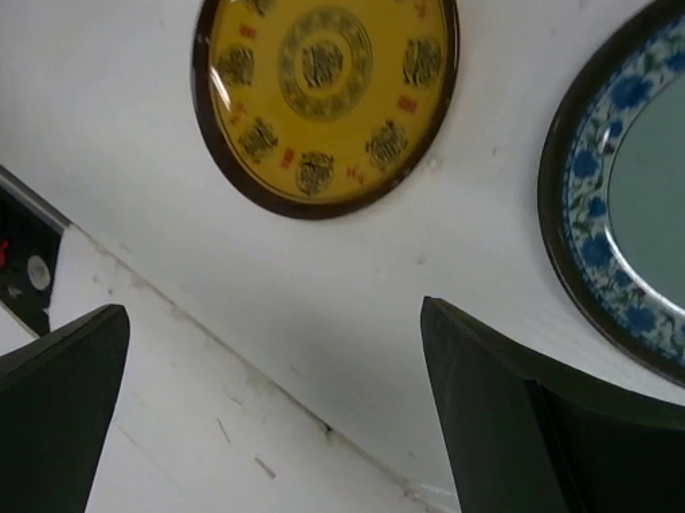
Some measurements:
The gripper's remaining advance to be level with the plate at x=324, y=55 is 6.3 inches.
Relative to my fingers, the plate at x=324, y=55 is on my right.
